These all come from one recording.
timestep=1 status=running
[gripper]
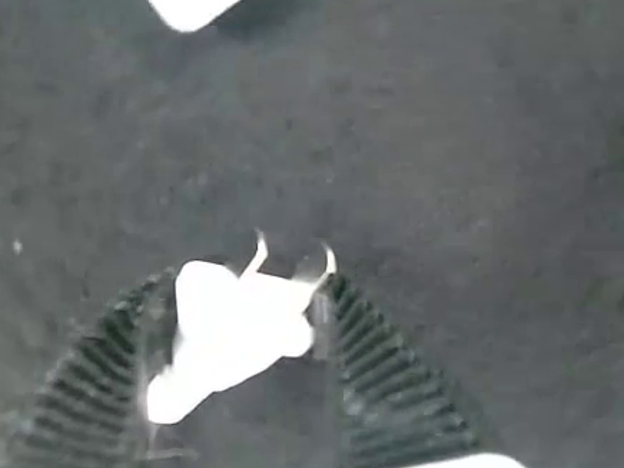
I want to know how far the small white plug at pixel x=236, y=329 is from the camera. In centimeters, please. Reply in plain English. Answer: The small white plug at pixel x=236, y=329 has a depth from the camera of 12.2 cm.
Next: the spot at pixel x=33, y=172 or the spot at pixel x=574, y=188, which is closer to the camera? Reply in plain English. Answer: Of the two, the spot at pixel x=33, y=172 and the spot at pixel x=574, y=188, the one nearest the camera is the spot at pixel x=33, y=172.
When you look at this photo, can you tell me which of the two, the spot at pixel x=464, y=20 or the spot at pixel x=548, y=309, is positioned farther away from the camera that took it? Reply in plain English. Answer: Between the spot at pixel x=464, y=20 and the spot at pixel x=548, y=309, the one lying at greater depth is the spot at pixel x=548, y=309.
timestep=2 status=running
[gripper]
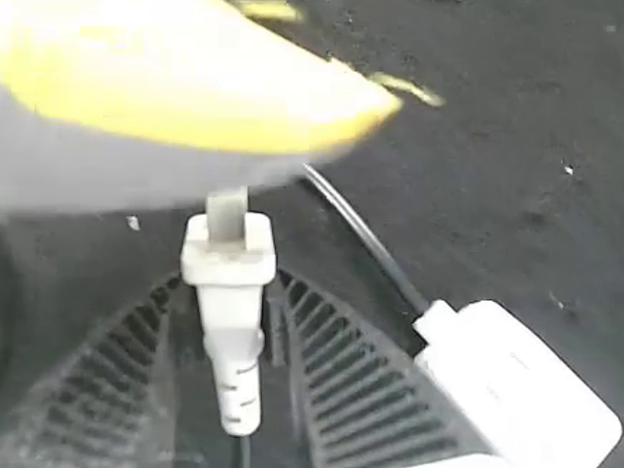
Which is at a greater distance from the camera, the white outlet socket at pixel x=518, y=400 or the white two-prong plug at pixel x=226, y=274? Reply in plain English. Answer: Comparing how far the white outlet socket at pixel x=518, y=400 and the white two-prong plug at pixel x=226, y=274 are from the camera, the farther is the white outlet socket.
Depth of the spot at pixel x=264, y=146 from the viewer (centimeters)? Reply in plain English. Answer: Along the camera's viewing axis, the spot at pixel x=264, y=146 is 7.2 cm out.
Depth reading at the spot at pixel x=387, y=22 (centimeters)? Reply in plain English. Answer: The distance between the lens and the spot at pixel x=387, y=22 is 21.6 cm.
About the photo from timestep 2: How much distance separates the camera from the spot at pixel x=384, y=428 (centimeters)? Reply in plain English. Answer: The spot at pixel x=384, y=428 has a depth from the camera of 9.2 cm.
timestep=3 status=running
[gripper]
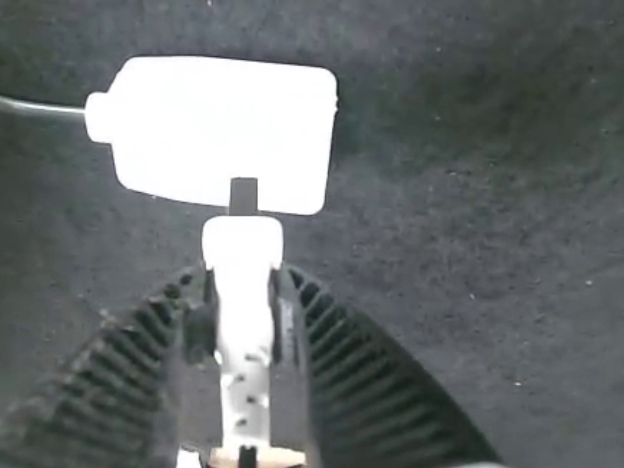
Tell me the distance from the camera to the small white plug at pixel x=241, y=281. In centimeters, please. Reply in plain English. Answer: The small white plug at pixel x=241, y=281 sits 12.9 cm from the camera.
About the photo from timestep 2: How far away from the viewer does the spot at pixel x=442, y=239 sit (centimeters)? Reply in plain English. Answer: In camera coordinates, the spot at pixel x=442, y=239 has a depth of 20.1 cm.
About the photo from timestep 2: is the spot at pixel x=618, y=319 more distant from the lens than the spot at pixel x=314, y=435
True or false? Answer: true
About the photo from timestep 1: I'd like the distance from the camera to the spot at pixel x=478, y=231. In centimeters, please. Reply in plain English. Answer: Relative to the camera, the spot at pixel x=478, y=231 sits at a depth of 15.1 cm.
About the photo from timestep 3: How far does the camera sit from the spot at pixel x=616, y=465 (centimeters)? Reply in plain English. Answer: The depth of the spot at pixel x=616, y=465 is 25.0 cm.
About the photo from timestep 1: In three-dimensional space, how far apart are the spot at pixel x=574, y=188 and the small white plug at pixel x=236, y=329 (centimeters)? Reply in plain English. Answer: Straight-line distance, the spot at pixel x=574, y=188 to the small white plug at pixel x=236, y=329: 8.3 cm.
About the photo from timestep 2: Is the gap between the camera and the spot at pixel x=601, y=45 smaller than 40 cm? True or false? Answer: true
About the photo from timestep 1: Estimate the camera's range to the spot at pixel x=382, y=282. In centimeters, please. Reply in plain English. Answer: The spot at pixel x=382, y=282 lies at roughly 15.3 cm from the camera.
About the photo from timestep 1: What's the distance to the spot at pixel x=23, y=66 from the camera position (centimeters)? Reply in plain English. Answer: From the lens, the spot at pixel x=23, y=66 is about 12.0 cm away.
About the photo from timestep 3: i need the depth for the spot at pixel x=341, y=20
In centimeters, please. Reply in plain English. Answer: Seen from the camera, the spot at pixel x=341, y=20 lies at a depth of 13.6 cm.
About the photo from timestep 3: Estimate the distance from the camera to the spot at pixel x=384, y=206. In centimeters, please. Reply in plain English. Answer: The picture puts the spot at pixel x=384, y=206 at a depth of 17.0 cm.
